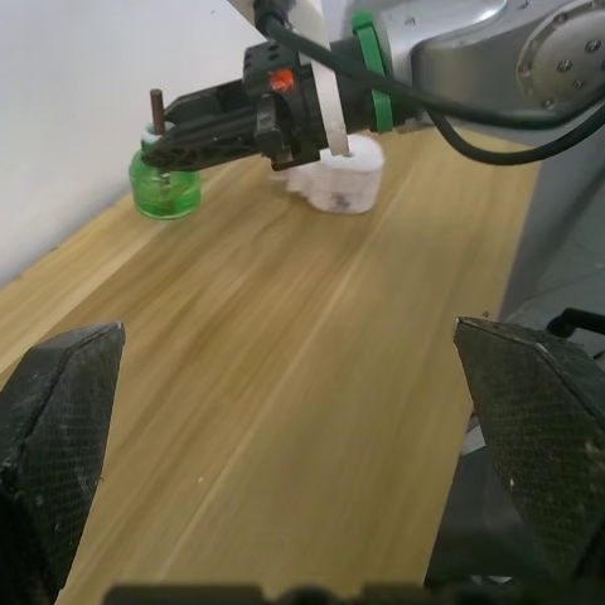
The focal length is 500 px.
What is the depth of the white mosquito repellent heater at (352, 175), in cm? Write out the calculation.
Physical span ≈ 6.6 cm
Edge pixels: (307, 201), (383, 159)
Apparent span = √((383 - 307)² + (201 - 159)²) = 87 px
Depth = focal length · physical span / apparent span = 500 · 6.6 / 87 = 37.9 cm
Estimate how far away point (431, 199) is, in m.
0.41
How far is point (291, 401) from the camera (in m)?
0.27
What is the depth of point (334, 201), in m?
0.39
